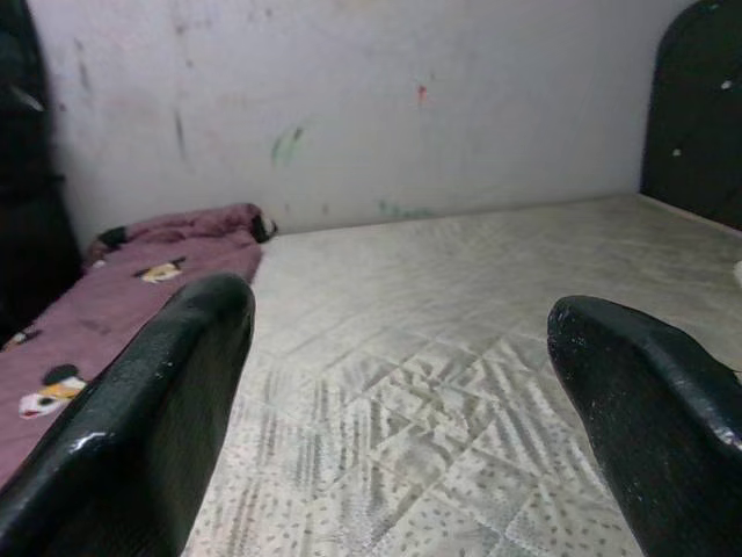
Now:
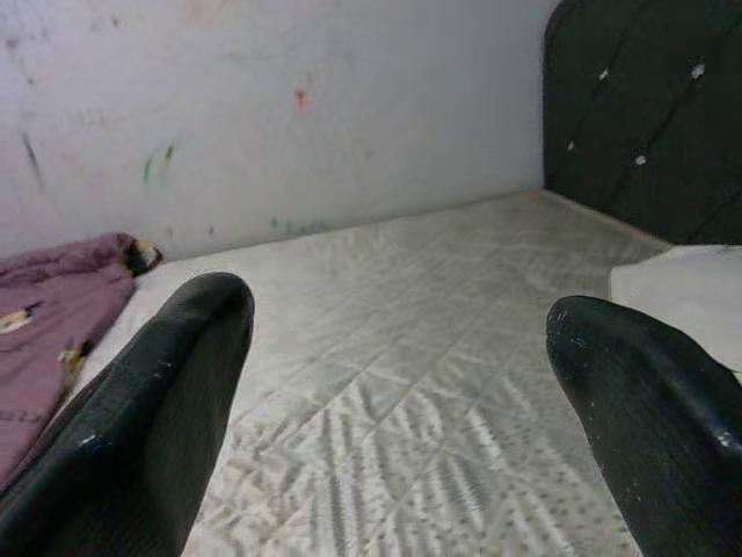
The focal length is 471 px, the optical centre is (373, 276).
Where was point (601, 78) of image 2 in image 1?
[722, 88]
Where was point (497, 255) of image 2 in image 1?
[607, 248]
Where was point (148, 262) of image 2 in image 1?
[267, 233]
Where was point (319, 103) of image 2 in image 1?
[438, 99]
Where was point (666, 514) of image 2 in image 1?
on the gripper
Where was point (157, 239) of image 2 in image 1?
[274, 213]
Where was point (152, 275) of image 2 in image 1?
[272, 244]
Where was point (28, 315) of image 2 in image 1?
[176, 267]
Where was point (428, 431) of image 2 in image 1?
hidden
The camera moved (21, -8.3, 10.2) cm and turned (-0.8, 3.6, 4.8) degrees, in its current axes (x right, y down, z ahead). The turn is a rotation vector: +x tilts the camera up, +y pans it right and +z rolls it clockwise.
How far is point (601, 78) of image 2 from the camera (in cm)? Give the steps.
Same point in image 1: (722, 88)
Lens distortion: small
With the camera's turn undone = (722, 88) rotated by (0.8, -3.6, -4.8) degrees = (664, 62)
Disparity in x = 664 - 601 = 63 px
Pixels from centre = 664 - 373 = 291 px
Depth = (focal length * move right - pixels from centre * move ahead) / disparity = (471 * 21 - 291 * 10.2) / 63 = (9891 - 2968.2) / 63 = 6922.8 / 63 = 109.9 cm
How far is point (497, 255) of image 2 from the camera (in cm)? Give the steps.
Same point in image 1: (607, 248)
Lens distortion: small
With the camera's turn undone = (607, 248) rotated by (0.8, -3.6, -4.8) degrees = (568, 225)
Disparity in x = 568 - 497 = 71 px
Pixels from centre = 568 - 373 = 195 px
Depth = (focal length * move right - pixels from centre * move ahead) / disparity = (471 * 21 - 195 * 10.2) / 71 = (9891 - 1989) / 71 = 7902 / 71 = 111.3 cm
